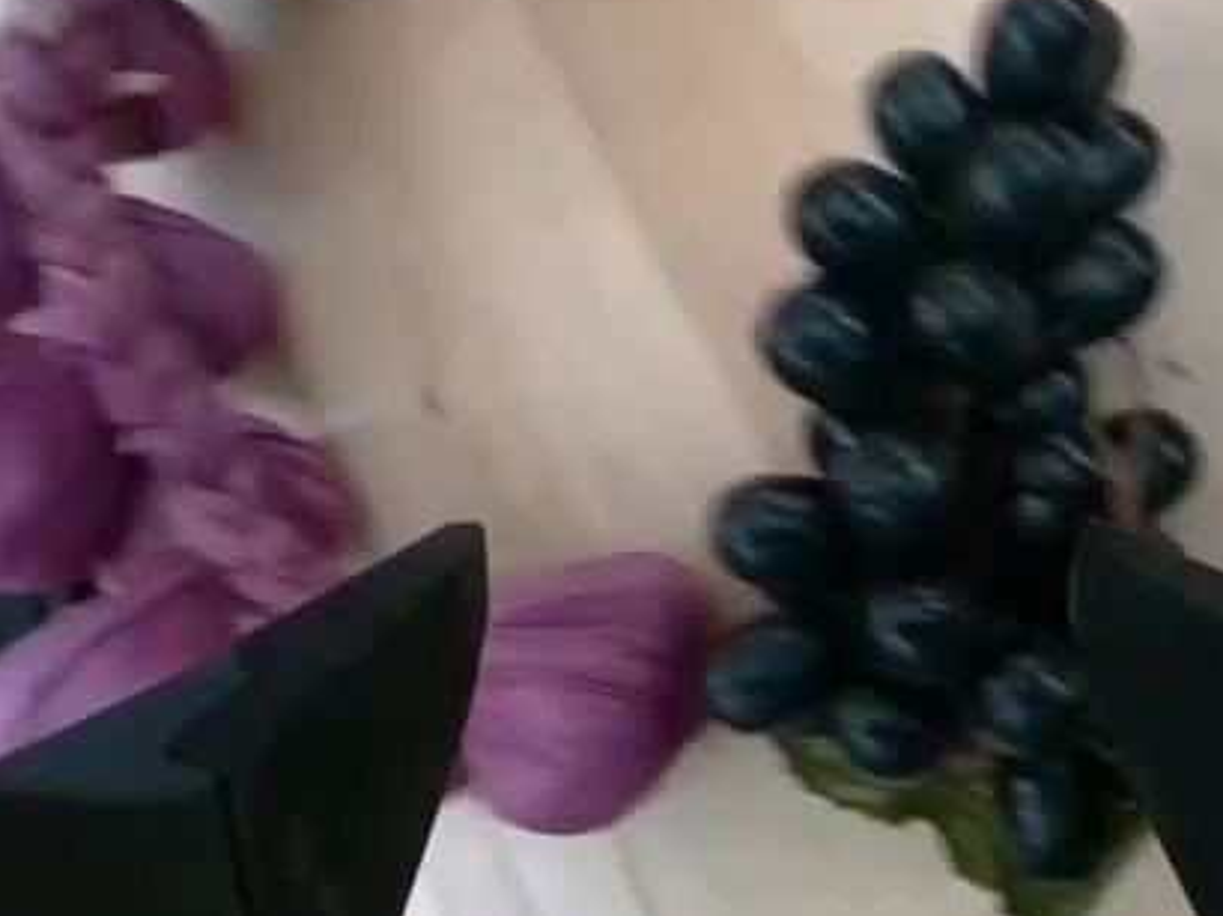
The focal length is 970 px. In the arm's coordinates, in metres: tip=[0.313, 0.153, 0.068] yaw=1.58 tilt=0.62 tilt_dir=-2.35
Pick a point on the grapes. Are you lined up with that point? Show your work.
Grapes: pixel (961, 353)
Spot straight below the gripper: (856, 548)
Offset right in the picture ~ 0.015 m
Offset up in the picture ~ 0.025 m
Picture right, in the arm's axes = (cos(yaw), sin(yaw)) = (cos(1.58), sin(1.58)) = (-0.009, 1.000)
Picture up, in the arm's axes = (-sin(yaw), cos(yaw)) = (-1.000, -0.009)
Move = offset right * picture right + offset up * picture up = 0.015 * (-0.009, 1.000) + 0.025 * (-1.000, -0.009) = (-0.025, 0.015) m
Goal = tip + move = (0.313, 0.153) + (-0.025, 0.015) = (0.288, 0.168) m
Length of the move = sqrt((-0.025)**2 + 0.015**2) = 0.029 m
Lined up (within 0.02 m)? 0.029 >= 0.02, so no
